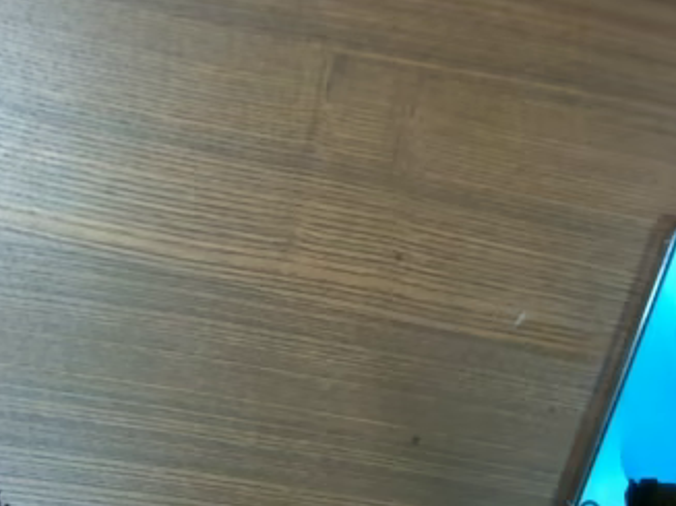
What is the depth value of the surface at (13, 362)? 27.5 cm
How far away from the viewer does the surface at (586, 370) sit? 29.3 cm
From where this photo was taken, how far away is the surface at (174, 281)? 27.9 cm
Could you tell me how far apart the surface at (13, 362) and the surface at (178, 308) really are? 7.3 cm
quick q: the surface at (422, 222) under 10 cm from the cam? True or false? false
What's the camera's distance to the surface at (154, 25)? 27.5 cm
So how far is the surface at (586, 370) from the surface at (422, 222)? 9.8 cm
